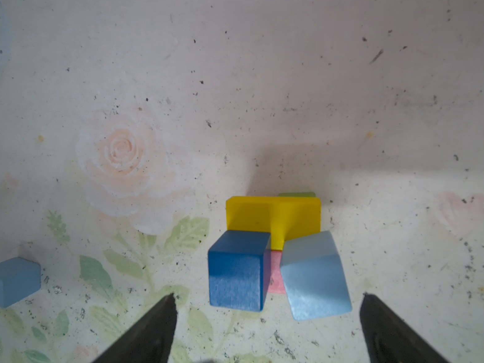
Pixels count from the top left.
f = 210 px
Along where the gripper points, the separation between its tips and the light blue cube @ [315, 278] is 0.009 m.
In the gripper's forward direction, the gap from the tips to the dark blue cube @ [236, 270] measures 0.015 m.
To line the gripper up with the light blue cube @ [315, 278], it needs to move 0.023 m to the right.
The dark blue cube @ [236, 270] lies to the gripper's left.
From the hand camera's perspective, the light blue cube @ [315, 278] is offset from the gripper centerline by 0.007 m up.
